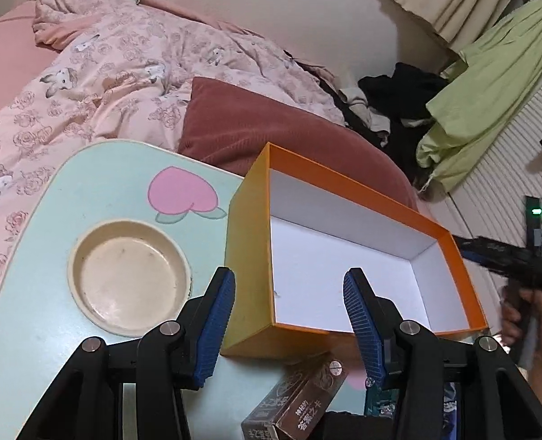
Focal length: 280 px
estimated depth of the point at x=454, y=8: 749mm.
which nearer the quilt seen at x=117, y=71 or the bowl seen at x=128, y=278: The bowl.
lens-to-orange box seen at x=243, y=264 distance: 156mm.
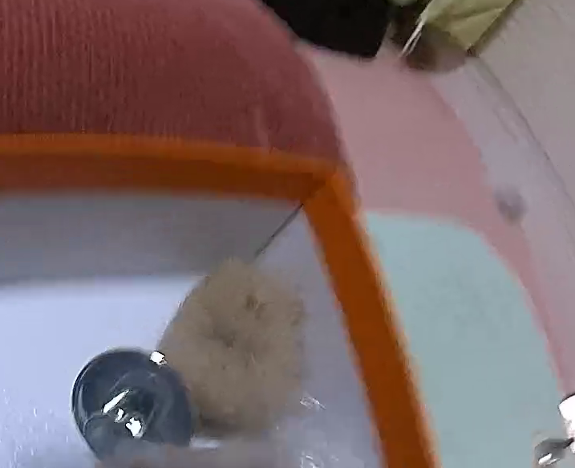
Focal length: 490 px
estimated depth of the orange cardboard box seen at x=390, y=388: 125mm.
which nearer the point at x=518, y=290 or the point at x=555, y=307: The point at x=518, y=290.
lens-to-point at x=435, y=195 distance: 708mm.
